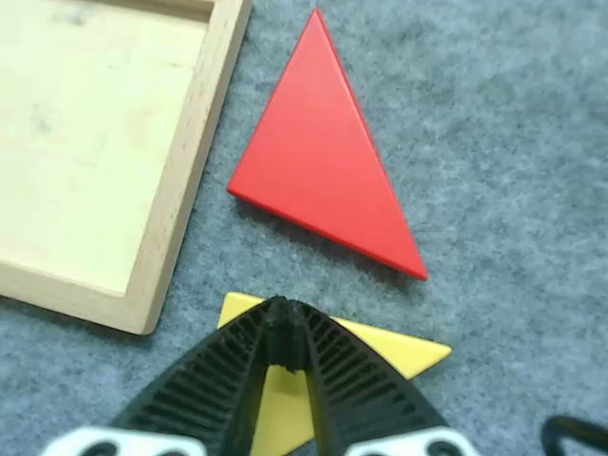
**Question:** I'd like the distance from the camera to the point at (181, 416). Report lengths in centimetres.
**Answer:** About 8.0 centimetres.

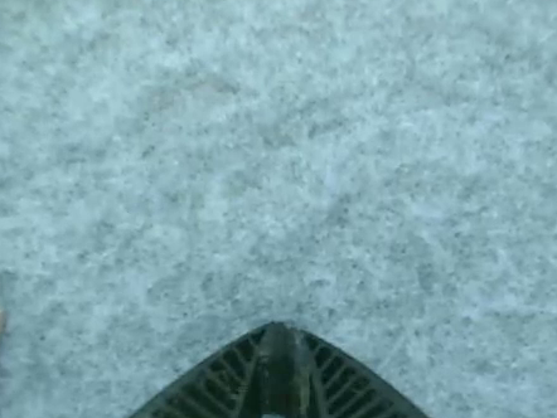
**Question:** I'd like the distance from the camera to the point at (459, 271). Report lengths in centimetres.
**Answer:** About 12.5 centimetres.

